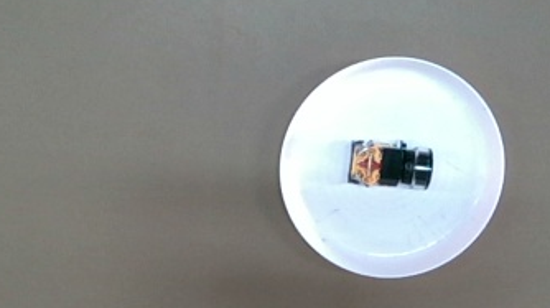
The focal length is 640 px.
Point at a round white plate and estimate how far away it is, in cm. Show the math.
Position in the image: (379, 231)
Edge pixels: (280, 168), (503, 168)
Size in pixels = 503 - 280 = 223 px
Physical size ~ 18.4 cm
Distance from the camera = focal length * physical size / size in pixels = 640 * 18.4 / 223 = 52.8 cm
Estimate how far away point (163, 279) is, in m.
0.568
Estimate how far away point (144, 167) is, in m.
0.548
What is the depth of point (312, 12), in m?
0.518
